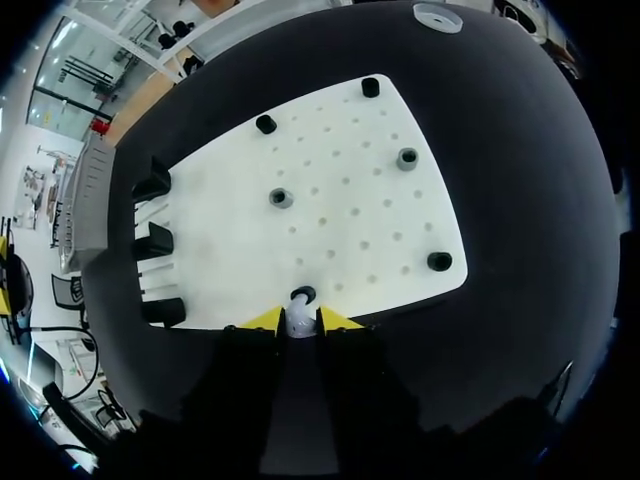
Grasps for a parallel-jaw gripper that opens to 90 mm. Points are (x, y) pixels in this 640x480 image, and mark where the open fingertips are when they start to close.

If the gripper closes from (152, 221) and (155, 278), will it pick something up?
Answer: Yes

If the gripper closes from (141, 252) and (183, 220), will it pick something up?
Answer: Yes

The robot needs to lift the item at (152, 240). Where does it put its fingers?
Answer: [[142, 264], [184, 237]]

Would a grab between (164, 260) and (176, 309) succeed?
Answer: No

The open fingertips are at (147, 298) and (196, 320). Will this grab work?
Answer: Yes

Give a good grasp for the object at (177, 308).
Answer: [[163, 287], [172, 331]]

